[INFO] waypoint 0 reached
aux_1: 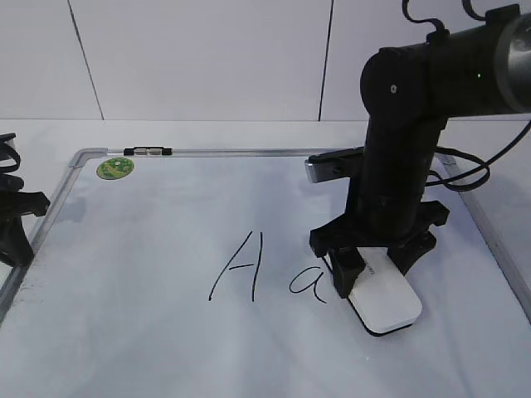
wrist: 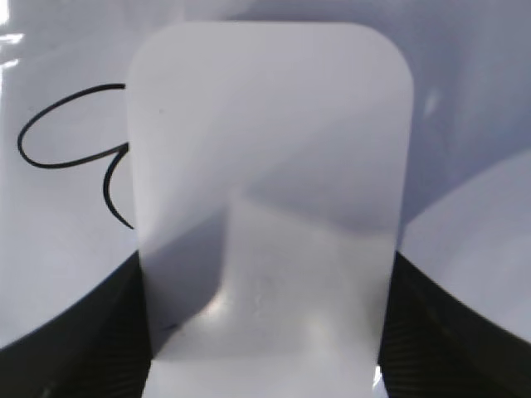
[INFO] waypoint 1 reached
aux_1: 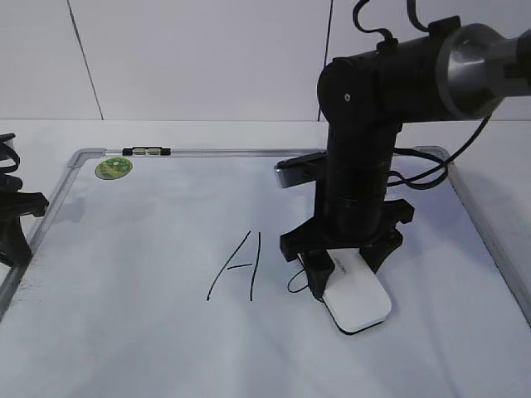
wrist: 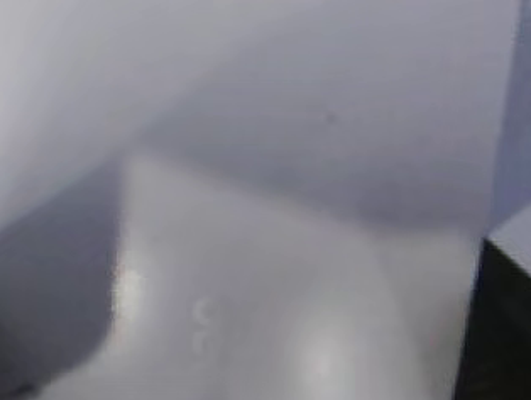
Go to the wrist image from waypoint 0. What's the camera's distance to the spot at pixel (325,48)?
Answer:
Approximately 0.089m.
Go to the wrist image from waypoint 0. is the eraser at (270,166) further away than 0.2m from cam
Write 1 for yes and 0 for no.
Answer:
0
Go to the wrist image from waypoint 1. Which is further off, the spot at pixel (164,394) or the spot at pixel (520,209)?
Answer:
That's the spot at pixel (520,209).
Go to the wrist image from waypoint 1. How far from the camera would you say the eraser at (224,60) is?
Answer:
0.093m, roughly.
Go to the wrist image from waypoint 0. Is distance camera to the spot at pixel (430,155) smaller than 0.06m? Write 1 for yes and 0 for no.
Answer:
0
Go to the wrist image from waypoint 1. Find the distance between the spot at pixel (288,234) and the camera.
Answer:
The spot at pixel (288,234) sits about 0.103m away.
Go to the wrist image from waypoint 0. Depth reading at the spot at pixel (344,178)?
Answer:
0.096m.
